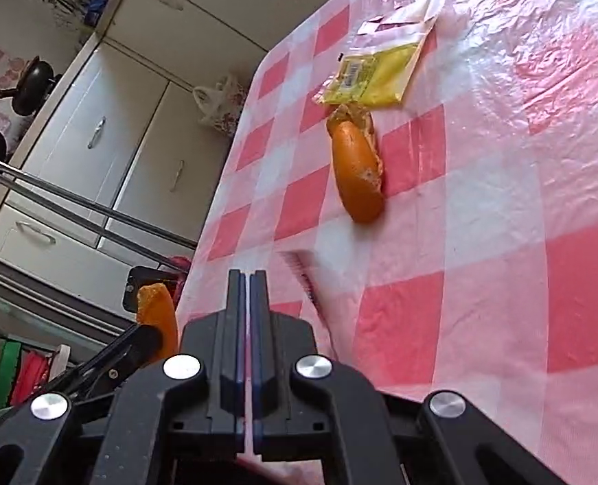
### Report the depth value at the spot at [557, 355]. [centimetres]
13.7 centimetres.

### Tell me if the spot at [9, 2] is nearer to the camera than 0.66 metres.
No.

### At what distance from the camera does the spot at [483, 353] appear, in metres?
0.165 metres.

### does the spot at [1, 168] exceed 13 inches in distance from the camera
Yes.

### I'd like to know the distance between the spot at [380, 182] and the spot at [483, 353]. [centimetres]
13.1 centimetres.

